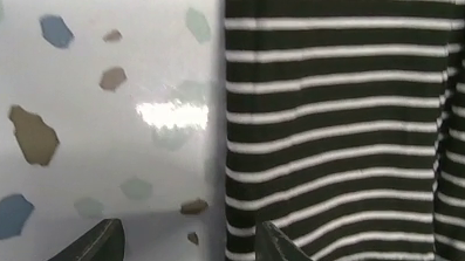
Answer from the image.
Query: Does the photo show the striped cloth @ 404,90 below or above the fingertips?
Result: Above
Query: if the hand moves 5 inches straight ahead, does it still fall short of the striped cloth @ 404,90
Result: No
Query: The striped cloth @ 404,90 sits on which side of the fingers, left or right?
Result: Right
